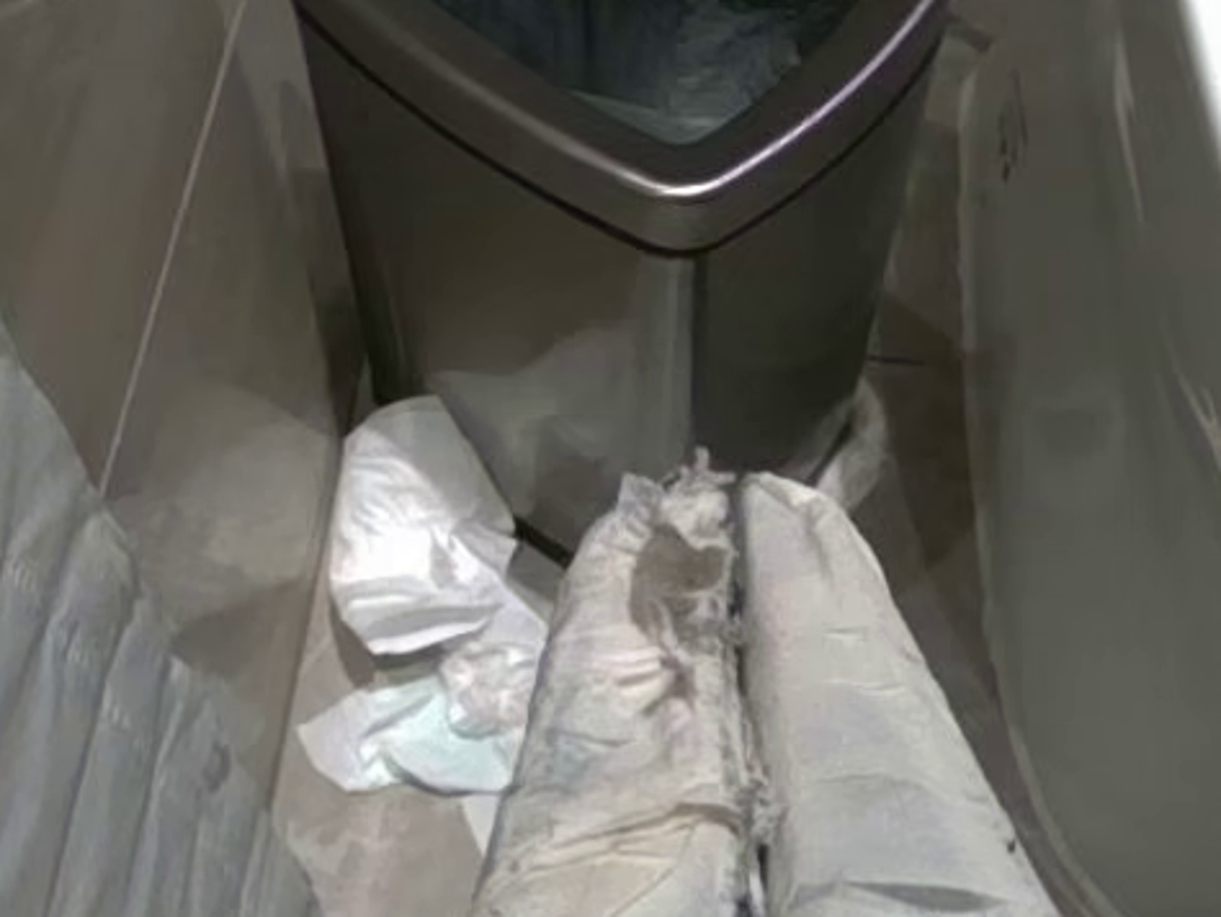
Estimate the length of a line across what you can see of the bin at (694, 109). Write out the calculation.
Actual size ≈ 24.8 cm
Opposite edges: (334, 185), (931, 60)
Apparent size = sqrt((931 - 334)^2 + (185 - 60)^2) = 610 px
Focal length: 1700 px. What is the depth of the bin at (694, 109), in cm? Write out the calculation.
Depth = focal length * actual size / apparent size = 1700 * 24.8 / 610 = 69.1 cm
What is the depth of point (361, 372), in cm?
90.8
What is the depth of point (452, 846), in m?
0.788
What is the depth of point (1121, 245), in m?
0.495
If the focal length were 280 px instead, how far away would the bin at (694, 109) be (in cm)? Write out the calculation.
Depth = focal length * actual size / apparent size = 280 * 24.8 / 610 = 11.4 cm
